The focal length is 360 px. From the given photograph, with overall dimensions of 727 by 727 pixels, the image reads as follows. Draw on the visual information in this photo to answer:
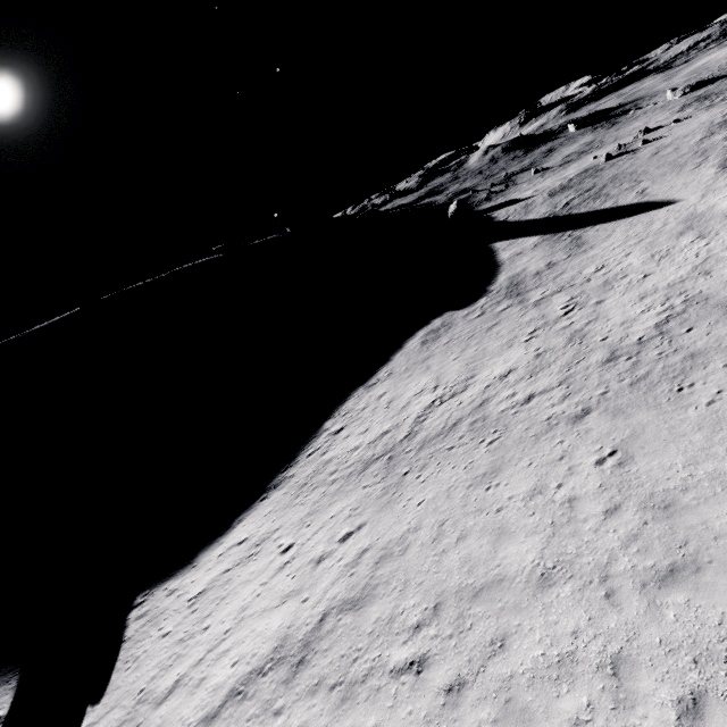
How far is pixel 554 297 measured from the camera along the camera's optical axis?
82.1 feet

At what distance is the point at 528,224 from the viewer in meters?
44.8

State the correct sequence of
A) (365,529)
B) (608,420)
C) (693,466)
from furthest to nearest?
(365,529) > (608,420) > (693,466)

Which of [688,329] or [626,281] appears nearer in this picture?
[688,329]

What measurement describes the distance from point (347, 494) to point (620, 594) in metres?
11.5

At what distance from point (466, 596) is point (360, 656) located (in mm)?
3302

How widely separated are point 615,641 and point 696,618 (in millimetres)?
1500

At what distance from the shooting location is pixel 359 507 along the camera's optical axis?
52.3ft

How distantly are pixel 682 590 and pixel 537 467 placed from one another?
5066mm

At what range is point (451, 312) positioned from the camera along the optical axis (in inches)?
1298

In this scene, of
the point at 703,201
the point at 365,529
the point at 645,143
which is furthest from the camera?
the point at 645,143

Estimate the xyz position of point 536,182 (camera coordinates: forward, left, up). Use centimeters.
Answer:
(7150, -3407, 3564)

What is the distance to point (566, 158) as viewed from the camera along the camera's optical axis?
7875 centimetres

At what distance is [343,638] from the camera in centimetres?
1061

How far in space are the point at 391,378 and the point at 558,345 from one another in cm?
1133

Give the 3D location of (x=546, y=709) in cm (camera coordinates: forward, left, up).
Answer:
(681, -344, -648)

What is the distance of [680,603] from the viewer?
710cm

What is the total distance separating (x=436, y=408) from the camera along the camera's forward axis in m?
19.6

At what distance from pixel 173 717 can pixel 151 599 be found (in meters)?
8.03

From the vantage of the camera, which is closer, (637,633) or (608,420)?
(637,633)

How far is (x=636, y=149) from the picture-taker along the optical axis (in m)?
48.0

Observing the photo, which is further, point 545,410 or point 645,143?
point 645,143

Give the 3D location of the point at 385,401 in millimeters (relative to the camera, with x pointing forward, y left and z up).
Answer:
(23922, -1458, -2504)
